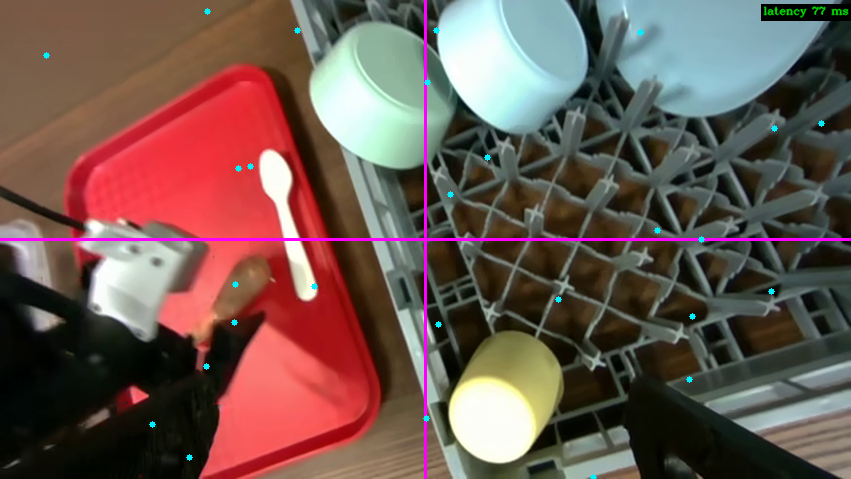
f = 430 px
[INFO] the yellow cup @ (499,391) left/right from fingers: 4.9 cm to the right
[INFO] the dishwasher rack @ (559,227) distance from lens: 37.3 cm
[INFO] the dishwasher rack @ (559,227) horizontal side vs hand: Right
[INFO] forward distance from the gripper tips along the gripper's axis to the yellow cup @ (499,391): 14.0 cm
